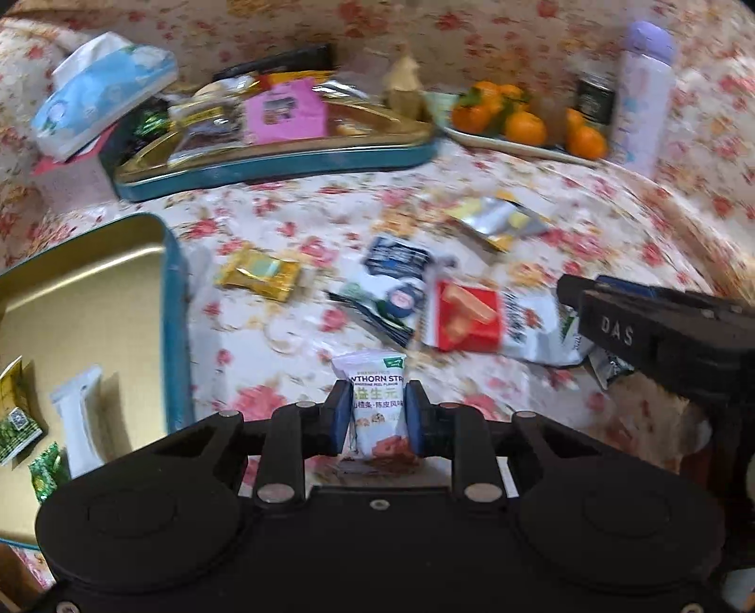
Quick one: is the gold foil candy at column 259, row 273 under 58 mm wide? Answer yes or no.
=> yes
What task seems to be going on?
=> Picking up and sorting wrapped snacks
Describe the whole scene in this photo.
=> A black gripper is at the bottom of the view, over a surface covered in floral cloth with several wrapped snacks scattered on it. Gold-coloured trays with blue-green sides hold more packets, and there are orange fruits, a tissue pack and a pale purple-capped bottle at the back. Part of another black device marked "DAS" comes in from the right.
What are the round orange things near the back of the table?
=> Small orange citrus fruits
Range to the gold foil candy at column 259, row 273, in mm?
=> 193
